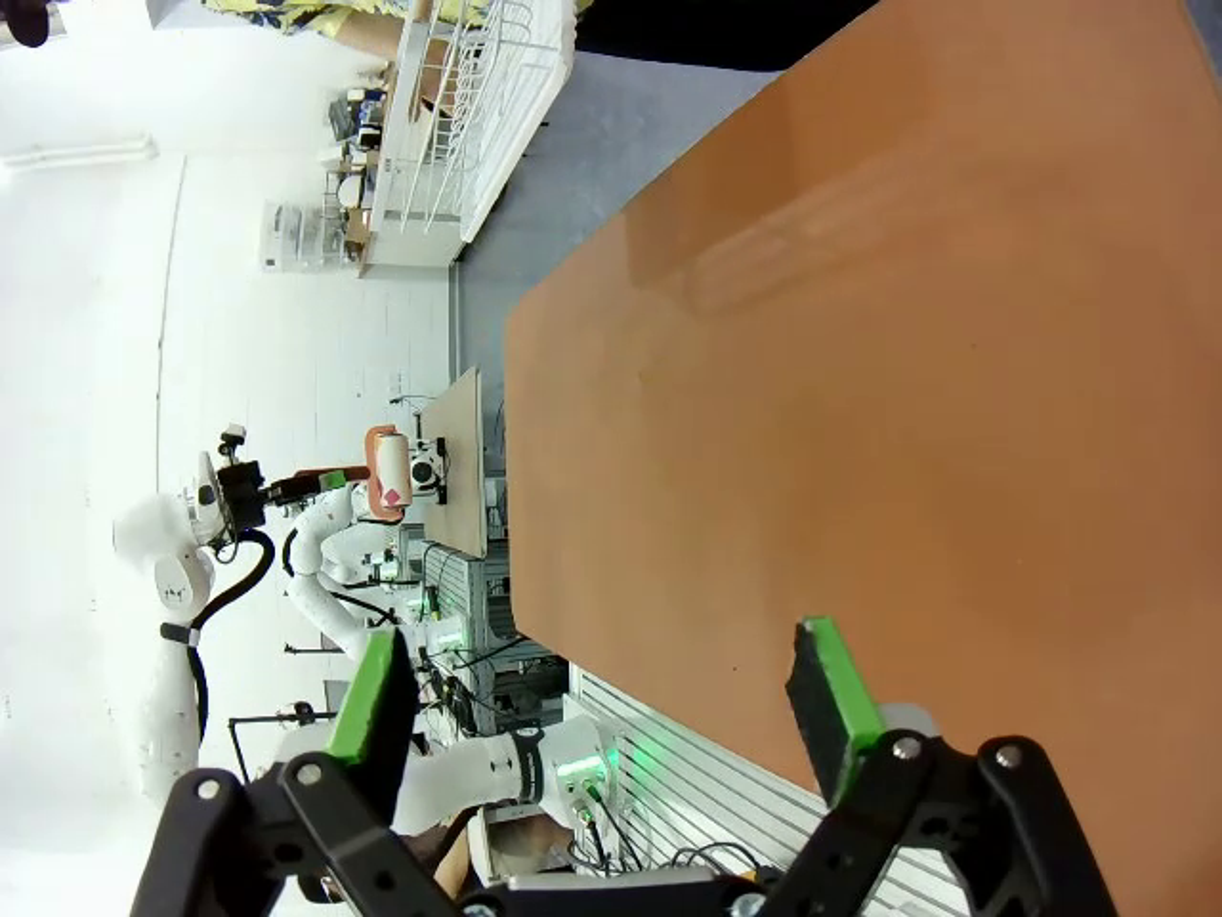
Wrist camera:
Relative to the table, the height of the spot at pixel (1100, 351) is 0.00m.
